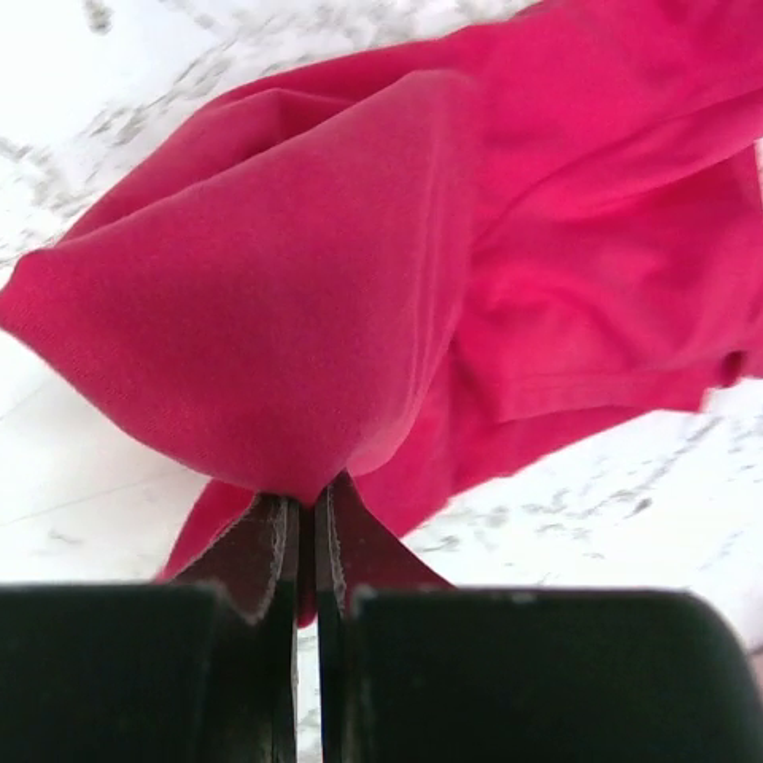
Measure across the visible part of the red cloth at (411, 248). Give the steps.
Physical size ≈ 18.8 cm
Edges: (358, 54), (475, 482)
Size in the image = sqrt((475 - 358)^2 + (482 - 54)^2) = 444 px
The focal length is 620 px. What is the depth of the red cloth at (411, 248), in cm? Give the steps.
Distance from the camera = focal length * physical size / size in the image = 620 * 18.8 / 444 = 26.3 cm
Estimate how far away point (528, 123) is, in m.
0.264
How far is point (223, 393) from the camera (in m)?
0.126
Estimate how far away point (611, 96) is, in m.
0.271
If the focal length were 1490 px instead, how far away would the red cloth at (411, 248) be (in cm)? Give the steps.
Distance from the camera = focal length * physical size / size in the image = 1490 * 18.8 / 444 = 63.1 cm
